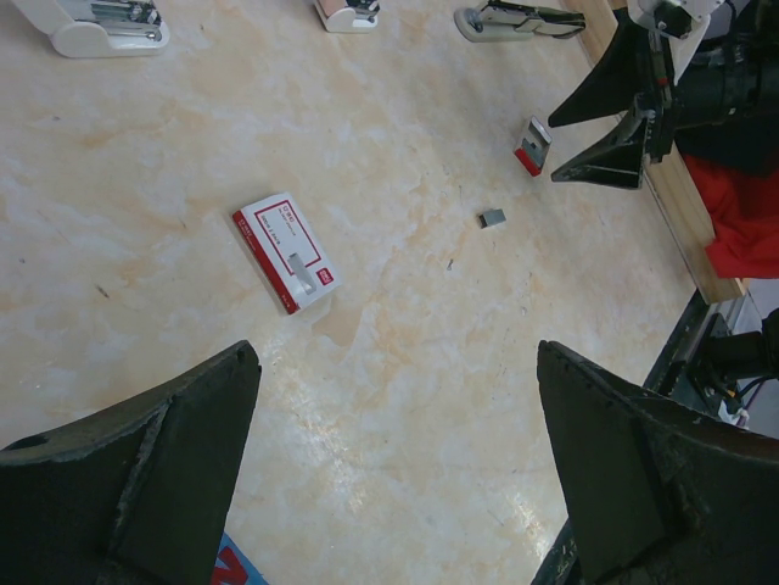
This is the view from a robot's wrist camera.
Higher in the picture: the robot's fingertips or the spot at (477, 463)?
the robot's fingertips

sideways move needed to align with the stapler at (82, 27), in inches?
6 inches left

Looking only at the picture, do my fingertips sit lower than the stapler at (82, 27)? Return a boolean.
true

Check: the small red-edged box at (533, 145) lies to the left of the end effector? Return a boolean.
false

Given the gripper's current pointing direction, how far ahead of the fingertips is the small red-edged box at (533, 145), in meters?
0.38 meters

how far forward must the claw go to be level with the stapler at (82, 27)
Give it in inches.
7 inches

